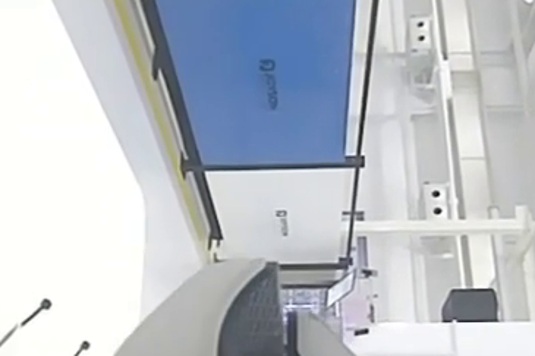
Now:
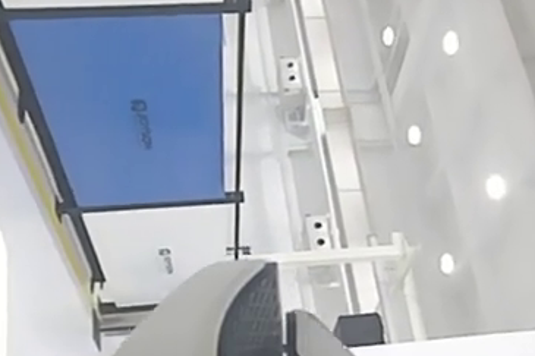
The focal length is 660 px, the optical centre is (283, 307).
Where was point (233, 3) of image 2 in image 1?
out of view
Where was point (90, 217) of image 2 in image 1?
[212, 176]
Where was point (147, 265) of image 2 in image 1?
[264, 226]
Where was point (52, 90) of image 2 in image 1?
[185, 48]
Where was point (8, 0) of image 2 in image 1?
out of view
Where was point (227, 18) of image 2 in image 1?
out of view
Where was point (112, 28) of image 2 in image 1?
out of view
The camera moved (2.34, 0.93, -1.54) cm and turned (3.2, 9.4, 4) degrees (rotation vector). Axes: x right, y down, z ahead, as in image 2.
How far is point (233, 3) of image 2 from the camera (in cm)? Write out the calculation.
In image 1: out of view, so can't triangulate
Depth ≈ 211.1 cm
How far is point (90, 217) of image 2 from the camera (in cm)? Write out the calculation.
In image 1: (212, 176)
Lens distortion: small
Corrected for the turn = (212, 176) rotated by (-3.2, -9.4, -4) degrees = (93, 220)
Parallax in x = 93 - 90 = 3 px, too small to triangulate
Depth ≈ 260.1 cm
